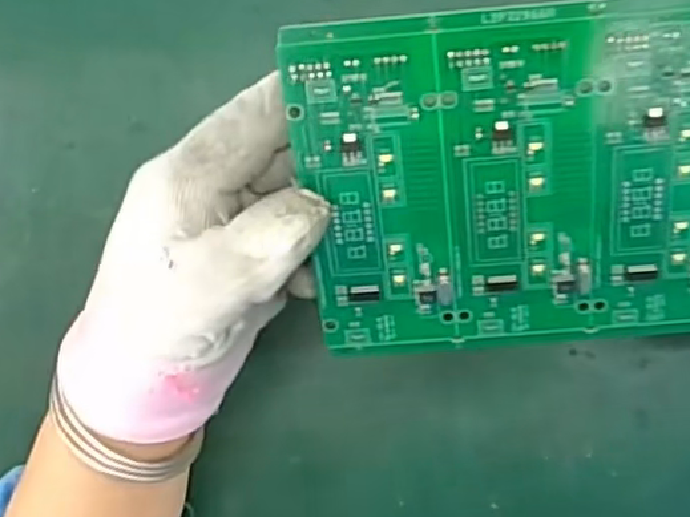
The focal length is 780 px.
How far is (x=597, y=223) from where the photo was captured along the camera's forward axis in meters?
0.24

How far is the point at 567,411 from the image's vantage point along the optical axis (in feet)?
1.17

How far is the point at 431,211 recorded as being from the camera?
0.24m

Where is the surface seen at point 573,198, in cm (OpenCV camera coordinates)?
(7.3, -1.9, 23.8)

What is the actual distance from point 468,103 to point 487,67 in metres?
0.01

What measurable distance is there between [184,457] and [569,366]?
0.17m

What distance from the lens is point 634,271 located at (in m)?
0.25

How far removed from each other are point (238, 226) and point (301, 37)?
6.0 centimetres

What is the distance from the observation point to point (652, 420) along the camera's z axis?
35.5cm

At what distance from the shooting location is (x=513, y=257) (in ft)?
0.83

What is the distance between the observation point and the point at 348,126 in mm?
232

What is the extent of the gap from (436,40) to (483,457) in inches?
8.41

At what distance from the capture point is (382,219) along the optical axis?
24.8cm

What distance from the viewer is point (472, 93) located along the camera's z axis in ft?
0.73

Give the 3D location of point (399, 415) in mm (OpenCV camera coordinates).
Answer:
(27, 70, 367)

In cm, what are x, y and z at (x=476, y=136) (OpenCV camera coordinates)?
(4.1, -3.8, 22.9)

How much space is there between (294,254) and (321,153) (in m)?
0.03
